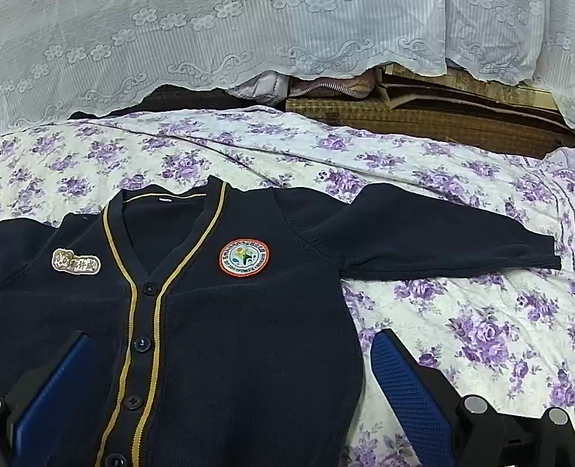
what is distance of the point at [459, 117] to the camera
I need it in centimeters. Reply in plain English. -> The distance between the lens and the point at [459, 117] is 58.0 cm.
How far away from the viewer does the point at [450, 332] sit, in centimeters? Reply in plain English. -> The point at [450, 332] sits 27.7 cm from the camera.
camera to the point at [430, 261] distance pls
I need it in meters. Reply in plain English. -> Along the camera's viewing axis, the point at [430, 261] is 0.329 m out.
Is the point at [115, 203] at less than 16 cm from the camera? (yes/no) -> no
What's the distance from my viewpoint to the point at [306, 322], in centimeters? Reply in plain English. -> The depth of the point at [306, 322] is 27.6 cm.
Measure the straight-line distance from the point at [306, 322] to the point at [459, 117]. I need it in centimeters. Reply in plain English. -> The actual distance between the point at [306, 322] and the point at [459, 117] is close to 53.7 cm.
